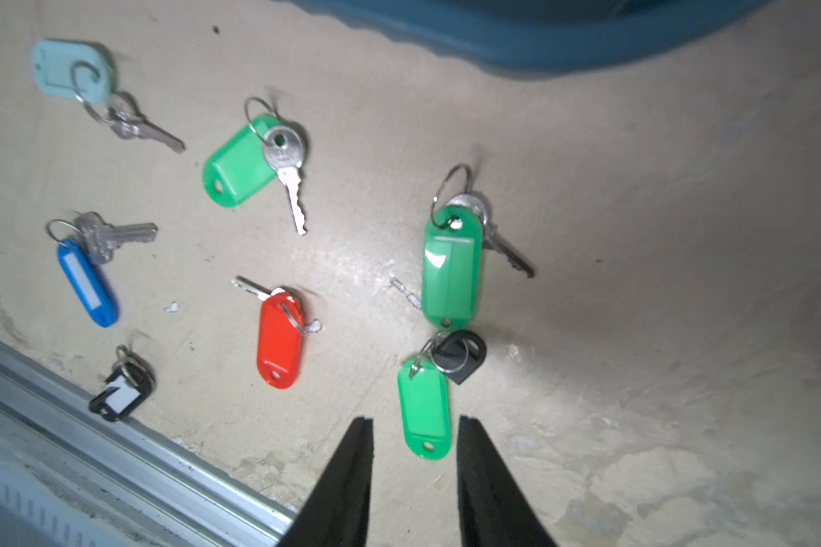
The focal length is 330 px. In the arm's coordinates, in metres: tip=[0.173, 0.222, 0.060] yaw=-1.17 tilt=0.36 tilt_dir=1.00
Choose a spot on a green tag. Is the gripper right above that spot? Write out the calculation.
Green tag: pixel (424, 393)
Where the gripper would land: (437, 366)
Offset right in the image ≈ -0.006 m
Offset up in the image ≈ -0.014 m
Image right, in the arm's axes = (cos(yaw), sin(yaw)) = (cos(-1.17), sin(-1.17)) = (0.390, -0.921)
Image up, in the arm's axes = (-sin(yaw), cos(yaw)) = (0.921, 0.390)
Move = offset right · image right + offset up · image up = -0.006 · (0.390, -0.921) + (-0.014) · (0.921, 0.390) = (-0.015, 0.000) m
Target = tip + move = (0.173, 0.222) + (-0.015, 0.000) = (0.158, 0.222) m
Distance to move = √((-0.015)² + 0.000²) = 0.015 m
Lined up (within 0.02 m)? 0.015 < 0.02, so yes
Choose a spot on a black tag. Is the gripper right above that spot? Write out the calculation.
Black tag: pixel (460, 353)
Where the gripper would land: (437, 366)
Offset right in the image ≈ 0.009 m
Offset up in the image ≈ 0.007 m
Image right, in the arm's axes = (cos(yaw), sin(yaw)) = (cos(-1.17), sin(-1.17)) = (0.390, -0.921)
Image up, in the arm's axes = (-sin(yaw), cos(yaw)) = (0.921, 0.390)
Move = offset right · image right + offset up · image up = 0.009 · (0.390, -0.921) + 0.007 · (0.921, 0.390) = (0.010, -0.006) m
Target = tip + move = (0.173, 0.222) + (0.010, -0.006) = (0.183, 0.216) m
Distance to move = √(0.010² + (-0.006)²) = 0.012 m
Lined up (within 0.02 m)? 0.012 < 0.02, so yes
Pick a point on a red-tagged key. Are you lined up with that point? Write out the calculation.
Red-tagged key: pixel (280, 313)
Where the gripper would land: (437, 366)
Offset right in the image ≈ -0.072 m
Offset up in the image ≈ 0.017 m
Image right, in the arm's axes = (cos(yaw), sin(yaw)) = (cos(-1.17), sin(-1.17)) = (0.390, -0.921)
Image up, in the arm's axes = (-sin(yaw), cos(yaw)) = (0.921, 0.390)
Move = offset right · image right + offset up · image up = -0.072 · (0.390, -0.921) + 0.017 · (0.921, 0.390) = (-0.012, 0.073) m
Target = tip + move = (0.173, 0.222) + (-0.012, 0.073) = (0.161, 0.295) m
Distance to move = √((-0.012)² + 0.073²) = 0.074 m
Lined up (within 0.02 m)? 0.074 ≥ 0.02, so no
